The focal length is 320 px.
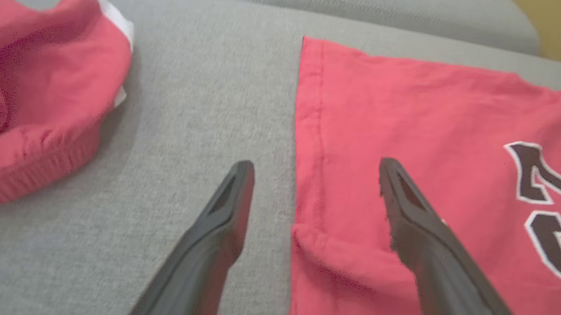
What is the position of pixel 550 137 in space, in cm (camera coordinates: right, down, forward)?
(19.9, -1.4, 21.4)

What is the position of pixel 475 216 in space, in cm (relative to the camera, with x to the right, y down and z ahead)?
(10.7, 3.3, 16.7)

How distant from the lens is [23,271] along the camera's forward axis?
14.1 centimetres

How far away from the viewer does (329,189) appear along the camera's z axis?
0.173 m

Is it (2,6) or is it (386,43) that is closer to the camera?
(2,6)

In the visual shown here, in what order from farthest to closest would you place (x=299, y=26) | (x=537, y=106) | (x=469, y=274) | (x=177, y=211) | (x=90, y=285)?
1. (x=299, y=26)
2. (x=537, y=106)
3. (x=177, y=211)
4. (x=90, y=285)
5. (x=469, y=274)

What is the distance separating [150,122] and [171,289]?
5.95 inches

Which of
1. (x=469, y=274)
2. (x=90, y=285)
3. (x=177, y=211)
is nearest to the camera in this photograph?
(x=469, y=274)

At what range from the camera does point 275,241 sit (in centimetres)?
15.8

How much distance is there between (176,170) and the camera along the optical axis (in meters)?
0.177

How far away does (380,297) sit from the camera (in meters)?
0.134

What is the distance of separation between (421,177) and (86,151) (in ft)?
0.594

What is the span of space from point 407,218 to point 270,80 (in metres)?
0.180

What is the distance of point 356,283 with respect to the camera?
13.7cm

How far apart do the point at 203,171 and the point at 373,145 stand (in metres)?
0.103

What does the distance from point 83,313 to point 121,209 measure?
1.80 inches

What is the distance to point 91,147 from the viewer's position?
6.69 inches

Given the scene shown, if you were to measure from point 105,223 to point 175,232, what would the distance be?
32 mm

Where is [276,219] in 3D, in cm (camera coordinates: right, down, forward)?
(-0.1, 3.1, 16.5)

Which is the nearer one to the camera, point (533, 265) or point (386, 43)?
point (533, 265)

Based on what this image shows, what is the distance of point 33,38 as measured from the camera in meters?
0.182

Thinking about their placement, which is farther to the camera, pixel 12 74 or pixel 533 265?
pixel 12 74

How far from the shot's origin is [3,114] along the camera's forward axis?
6.75 inches
